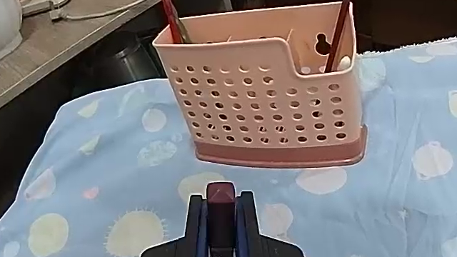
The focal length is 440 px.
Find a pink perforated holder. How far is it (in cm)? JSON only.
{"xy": [245, 96], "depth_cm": 41.6}
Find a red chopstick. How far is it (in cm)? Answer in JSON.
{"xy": [340, 21], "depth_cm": 39.2}
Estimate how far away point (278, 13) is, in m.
0.421
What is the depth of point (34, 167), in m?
0.558
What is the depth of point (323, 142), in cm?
42.3
